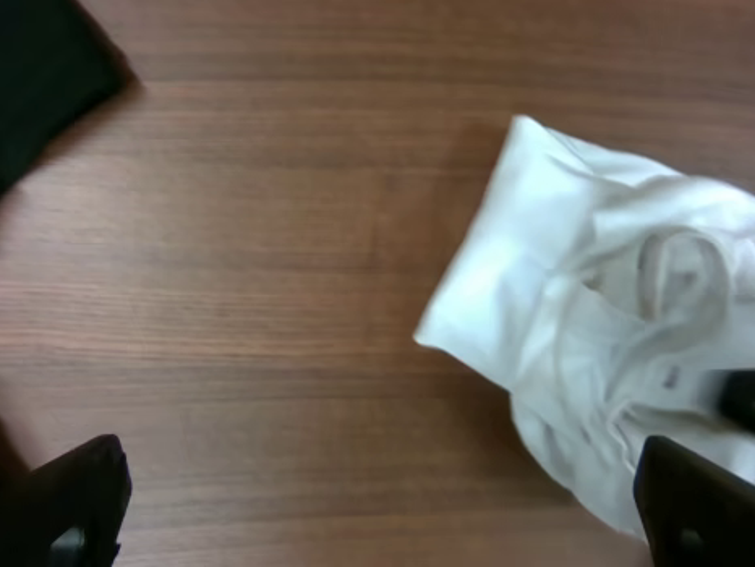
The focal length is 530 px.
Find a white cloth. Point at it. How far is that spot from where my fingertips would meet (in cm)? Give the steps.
Where the fingertips would meet: at (381, 463), depth ≈ 9.5 cm
White cloth: at (635, 281), depth ≈ 21.1 cm
Forward = object depth − fingertip depth = 21.1 − 9.5 = 11.6 cm
Right of the fingertips ≈ 10.1 cm
Down from the fingertips ≈ -3.2 cm
Distance = √(forward² + right² + down²) = √(11.6² + 10.1² + (-3.2)²) = 15.7 cm
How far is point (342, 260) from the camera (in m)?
0.270
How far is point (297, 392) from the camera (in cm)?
27.2
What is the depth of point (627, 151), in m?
0.284
